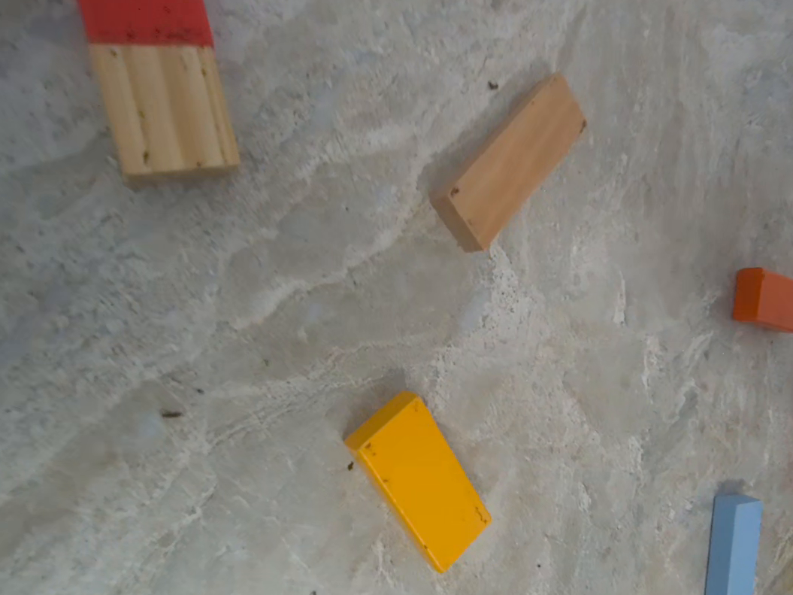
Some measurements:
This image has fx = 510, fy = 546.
Q1. teleop here, will the flat yellow-orange block near <418, 480> fit between the pads at 0.51 inches open? Return a boolean.
A1. false

Q2. Length of the flat yellow-orange block near <418, 480>? [inches]
A2. 2.4

Q3. From where this photo was taken, how far away is the flat yellow-orange block near <418, 480>? [inches]
A3. 7.1

